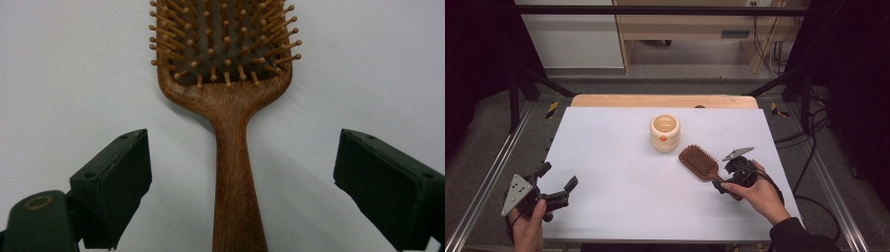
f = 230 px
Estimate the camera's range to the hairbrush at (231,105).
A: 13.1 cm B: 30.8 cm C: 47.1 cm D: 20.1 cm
A
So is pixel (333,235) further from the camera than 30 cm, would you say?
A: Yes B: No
B
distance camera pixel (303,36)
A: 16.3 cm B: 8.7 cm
A
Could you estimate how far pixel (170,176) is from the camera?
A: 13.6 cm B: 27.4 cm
A
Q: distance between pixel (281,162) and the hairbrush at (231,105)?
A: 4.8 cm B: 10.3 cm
A
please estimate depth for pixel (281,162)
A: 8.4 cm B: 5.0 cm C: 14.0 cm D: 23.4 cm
C
